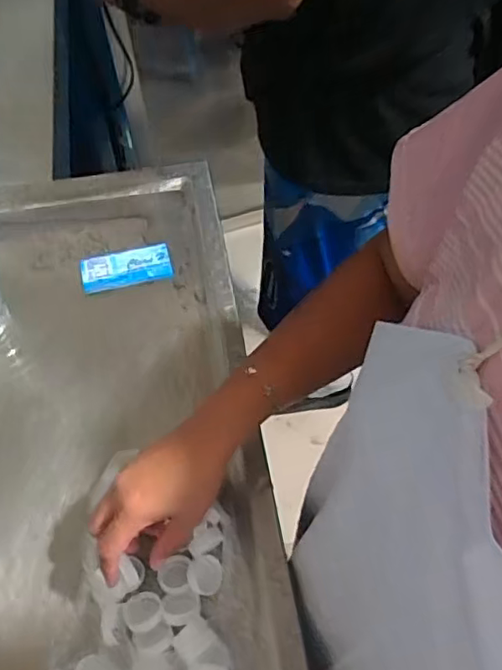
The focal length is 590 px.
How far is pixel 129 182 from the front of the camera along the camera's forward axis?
75.6 centimetres

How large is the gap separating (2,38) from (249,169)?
1138 mm

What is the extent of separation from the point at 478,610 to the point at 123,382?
445mm

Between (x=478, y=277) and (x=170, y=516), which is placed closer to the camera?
(x=478, y=277)

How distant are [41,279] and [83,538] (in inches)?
11.94

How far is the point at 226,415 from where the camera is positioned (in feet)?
1.523

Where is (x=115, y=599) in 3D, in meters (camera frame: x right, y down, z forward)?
(-0.113, 0.221, 0.481)

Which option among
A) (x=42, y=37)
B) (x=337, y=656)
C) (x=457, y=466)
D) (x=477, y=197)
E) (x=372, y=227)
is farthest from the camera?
(x=42, y=37)

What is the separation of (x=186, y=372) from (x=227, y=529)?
181 mm

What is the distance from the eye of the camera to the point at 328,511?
399mm

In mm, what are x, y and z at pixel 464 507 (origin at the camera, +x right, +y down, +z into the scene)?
(97, 79, 263)

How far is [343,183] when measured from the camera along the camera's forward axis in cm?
74.5

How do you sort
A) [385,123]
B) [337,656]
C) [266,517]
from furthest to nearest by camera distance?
[385,123], [266,517], [337,656]

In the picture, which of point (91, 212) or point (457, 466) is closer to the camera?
point (457, 466)

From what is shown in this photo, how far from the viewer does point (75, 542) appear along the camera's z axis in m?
0.517

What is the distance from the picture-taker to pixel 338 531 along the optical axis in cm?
37.5

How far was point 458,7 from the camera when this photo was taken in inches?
24.42

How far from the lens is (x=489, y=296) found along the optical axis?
0.274m

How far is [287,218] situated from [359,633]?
1.973 feet

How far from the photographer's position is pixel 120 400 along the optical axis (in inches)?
24.37

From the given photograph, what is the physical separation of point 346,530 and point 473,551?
0.115m

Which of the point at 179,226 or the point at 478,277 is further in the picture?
the point at 179,226

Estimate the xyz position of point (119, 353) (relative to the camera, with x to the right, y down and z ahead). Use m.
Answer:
(-0.141, 0.021, 0.633)
